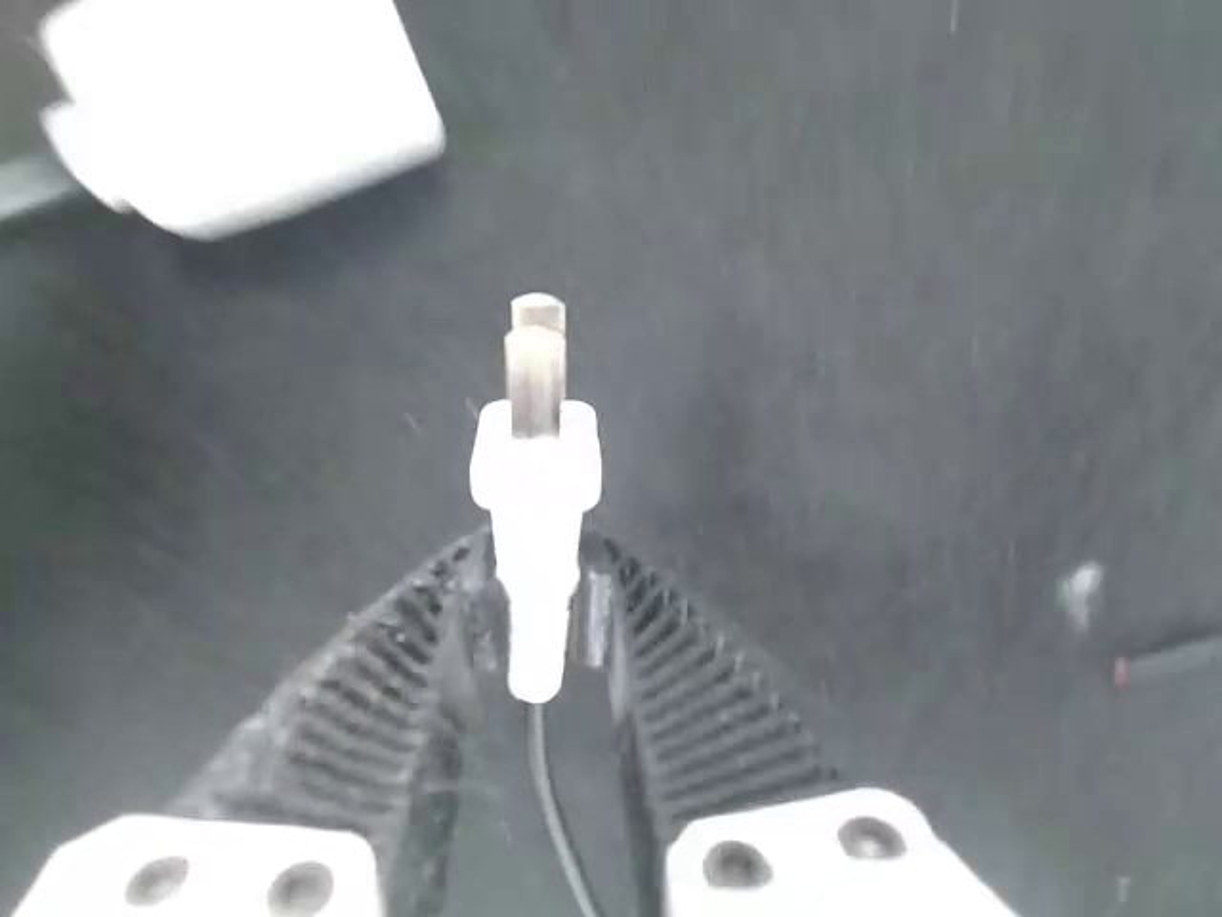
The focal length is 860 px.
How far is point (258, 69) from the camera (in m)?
0.127
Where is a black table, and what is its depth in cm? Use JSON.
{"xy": [915, 285], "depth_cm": 16.2}
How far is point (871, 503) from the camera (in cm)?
16.7
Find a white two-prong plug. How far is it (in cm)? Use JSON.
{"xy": [535, 470], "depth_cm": 11.1}
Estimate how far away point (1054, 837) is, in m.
0.182
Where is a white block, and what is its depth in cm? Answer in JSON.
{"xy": [237, 106], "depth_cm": 12.9}
